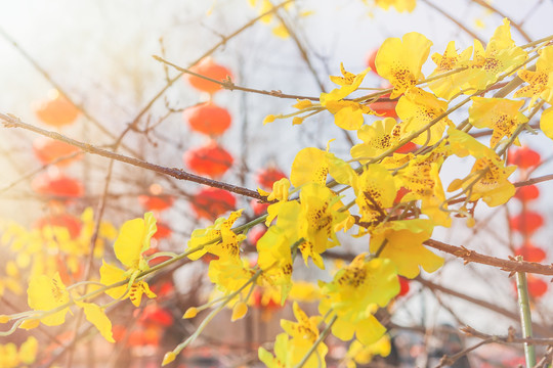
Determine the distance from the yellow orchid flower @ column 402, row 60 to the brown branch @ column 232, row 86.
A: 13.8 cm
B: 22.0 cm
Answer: A
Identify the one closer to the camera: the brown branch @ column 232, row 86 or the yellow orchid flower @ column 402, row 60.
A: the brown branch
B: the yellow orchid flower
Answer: B
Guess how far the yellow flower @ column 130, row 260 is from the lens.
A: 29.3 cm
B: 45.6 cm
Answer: B
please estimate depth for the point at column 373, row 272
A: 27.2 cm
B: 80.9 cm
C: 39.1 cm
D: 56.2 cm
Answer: C
